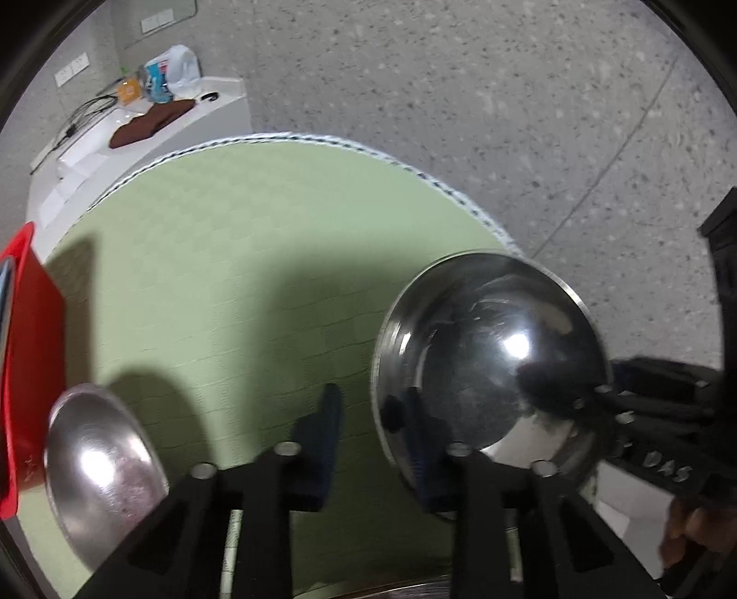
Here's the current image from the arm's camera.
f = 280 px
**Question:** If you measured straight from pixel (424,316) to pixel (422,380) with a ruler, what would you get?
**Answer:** 3.1 centimeters.

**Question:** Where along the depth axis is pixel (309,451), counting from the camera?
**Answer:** 7.9 centimeters.

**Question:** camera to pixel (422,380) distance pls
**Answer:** 13.2 centimeters.

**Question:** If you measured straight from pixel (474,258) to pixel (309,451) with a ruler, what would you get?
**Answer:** 10.4 centimeters.

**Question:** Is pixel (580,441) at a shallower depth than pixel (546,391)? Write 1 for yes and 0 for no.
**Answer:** 1

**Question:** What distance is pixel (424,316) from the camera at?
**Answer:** 12.9 centimeters.

